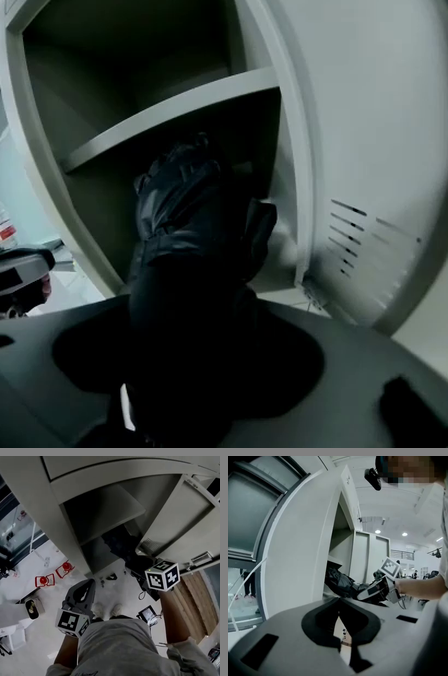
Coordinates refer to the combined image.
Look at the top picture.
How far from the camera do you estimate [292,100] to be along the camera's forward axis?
0.309ft

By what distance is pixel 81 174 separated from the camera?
0.623 feet

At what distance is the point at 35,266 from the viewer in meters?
0.097

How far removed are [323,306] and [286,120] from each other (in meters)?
0.182

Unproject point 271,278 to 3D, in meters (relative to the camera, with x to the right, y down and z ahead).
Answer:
(0.058, 0.064, 0.197)

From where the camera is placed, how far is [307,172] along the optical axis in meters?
0.114

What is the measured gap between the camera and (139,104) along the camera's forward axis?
1.287 ft

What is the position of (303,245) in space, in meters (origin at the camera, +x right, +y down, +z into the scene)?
(0.071, 0.019, 0.146)

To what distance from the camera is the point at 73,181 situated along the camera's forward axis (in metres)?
0.175

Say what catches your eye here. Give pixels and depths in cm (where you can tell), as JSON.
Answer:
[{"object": "umbrella", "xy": [189, 219]}, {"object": "shelf", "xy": [173, 115], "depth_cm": 13.7}]

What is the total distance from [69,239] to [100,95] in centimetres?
32.9

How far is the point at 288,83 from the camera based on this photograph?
0.089 m

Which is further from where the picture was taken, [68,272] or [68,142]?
[68,272]

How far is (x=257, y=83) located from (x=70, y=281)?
186.4 centimetres

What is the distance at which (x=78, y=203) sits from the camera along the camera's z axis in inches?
7.21

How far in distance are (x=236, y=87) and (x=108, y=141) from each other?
15.0cm

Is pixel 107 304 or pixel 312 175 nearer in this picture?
pixel 107 304

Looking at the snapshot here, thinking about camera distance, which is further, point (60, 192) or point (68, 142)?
point (68, 142)
